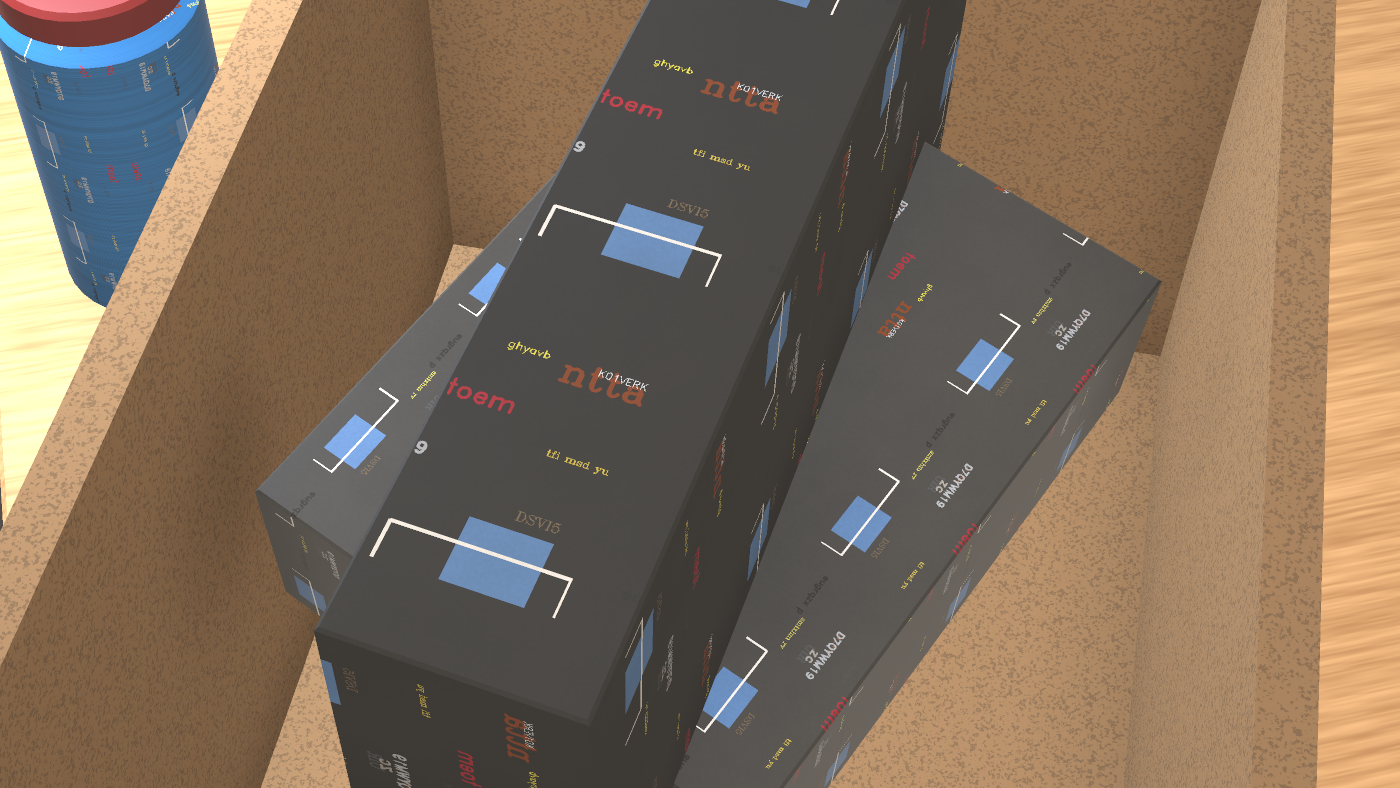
Need depth of point (969, 52) from the camera. In cm, please. Roughly is fine. Return JSON.
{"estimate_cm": 73}

Need depth of point (977, 562) from the camera. In cm, please. Roughly is fine. Return JSON.
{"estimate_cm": 63}

Need depth of point (1353, 23) from the camera. In cm, please. Roughly is fine. Return JSON.
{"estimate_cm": 95}

